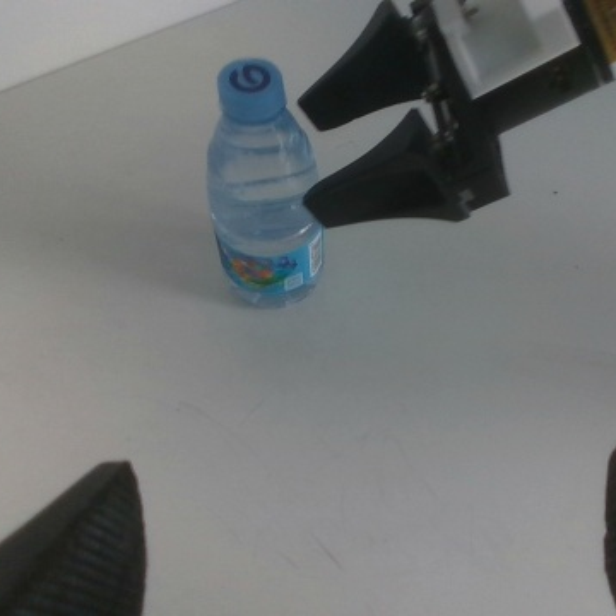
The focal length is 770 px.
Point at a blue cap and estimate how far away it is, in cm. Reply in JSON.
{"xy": [248, 79], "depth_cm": 37.6}
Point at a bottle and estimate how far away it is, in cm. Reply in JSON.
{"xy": [260, 161], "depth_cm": 40.0}
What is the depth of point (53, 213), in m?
0.536
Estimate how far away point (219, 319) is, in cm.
47.0
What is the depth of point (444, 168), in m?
0.313
